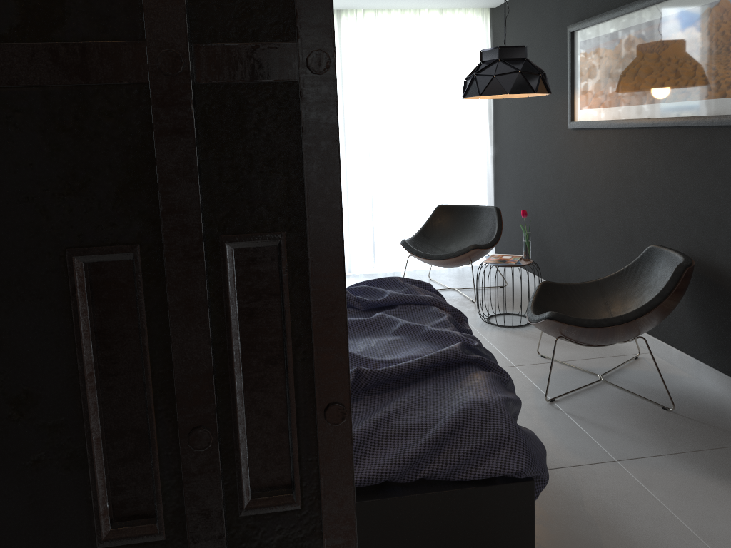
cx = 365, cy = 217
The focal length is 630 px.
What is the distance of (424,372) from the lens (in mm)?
2224

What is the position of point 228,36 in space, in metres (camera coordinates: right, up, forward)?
(-0.12, 0.16, 0.56)

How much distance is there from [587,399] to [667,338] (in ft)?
2.61

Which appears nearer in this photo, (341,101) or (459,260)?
(459,260)

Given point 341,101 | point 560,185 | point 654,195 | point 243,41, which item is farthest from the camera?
point 341,101

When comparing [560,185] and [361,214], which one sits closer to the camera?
[560,185]

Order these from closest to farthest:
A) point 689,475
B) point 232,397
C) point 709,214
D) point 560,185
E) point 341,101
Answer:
point 232,397
point 689,475
point 709,214
point 560,185
point 341,101

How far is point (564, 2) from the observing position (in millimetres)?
4588

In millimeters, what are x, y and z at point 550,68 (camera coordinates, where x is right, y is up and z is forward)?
(1427, 1152, 4877)

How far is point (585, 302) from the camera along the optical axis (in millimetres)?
3605

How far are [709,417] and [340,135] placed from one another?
395 cm

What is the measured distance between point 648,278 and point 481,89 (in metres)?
1.54

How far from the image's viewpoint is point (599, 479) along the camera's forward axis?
245 centimetres

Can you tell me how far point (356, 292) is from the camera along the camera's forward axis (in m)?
3.07

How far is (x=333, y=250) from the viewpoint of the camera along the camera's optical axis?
60 centimetres

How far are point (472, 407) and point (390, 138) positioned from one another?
4.29m

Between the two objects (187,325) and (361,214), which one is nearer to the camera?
(187,325)

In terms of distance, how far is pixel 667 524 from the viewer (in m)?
2.16

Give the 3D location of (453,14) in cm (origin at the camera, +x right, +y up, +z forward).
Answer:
(83, 191, 594)

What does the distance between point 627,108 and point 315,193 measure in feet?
12.2

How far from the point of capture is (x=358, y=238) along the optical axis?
20.1 feet

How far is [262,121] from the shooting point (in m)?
0.58

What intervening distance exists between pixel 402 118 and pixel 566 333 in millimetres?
3385
